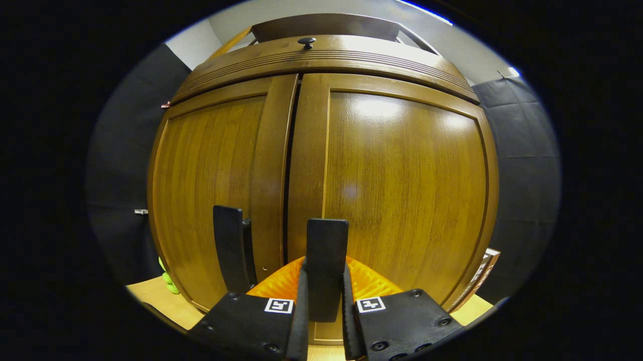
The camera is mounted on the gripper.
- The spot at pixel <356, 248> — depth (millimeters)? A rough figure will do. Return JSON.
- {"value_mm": 145}
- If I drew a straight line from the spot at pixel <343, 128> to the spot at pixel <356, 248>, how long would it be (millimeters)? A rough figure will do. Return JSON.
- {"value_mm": 135}
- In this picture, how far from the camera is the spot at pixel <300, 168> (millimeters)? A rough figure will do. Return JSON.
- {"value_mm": 150}
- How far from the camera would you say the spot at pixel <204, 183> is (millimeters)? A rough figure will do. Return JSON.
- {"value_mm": 161}
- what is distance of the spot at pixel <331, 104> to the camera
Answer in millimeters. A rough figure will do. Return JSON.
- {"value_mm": 152}
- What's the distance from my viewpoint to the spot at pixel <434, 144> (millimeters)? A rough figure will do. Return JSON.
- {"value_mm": 142}
